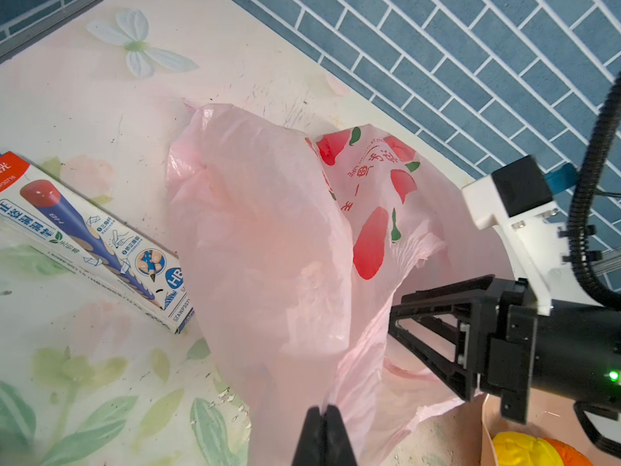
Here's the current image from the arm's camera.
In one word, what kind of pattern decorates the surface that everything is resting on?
Floral
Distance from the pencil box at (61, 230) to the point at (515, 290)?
12.7 inches or so.
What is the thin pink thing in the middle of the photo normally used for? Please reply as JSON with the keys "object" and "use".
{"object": "plastic bag", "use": "carrying shopping or other items"}
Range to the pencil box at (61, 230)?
Estimated at 9.4 inches.
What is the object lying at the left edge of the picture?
A box of pencils
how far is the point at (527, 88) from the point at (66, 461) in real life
About 29.4 inches.
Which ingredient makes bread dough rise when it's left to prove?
Yeast
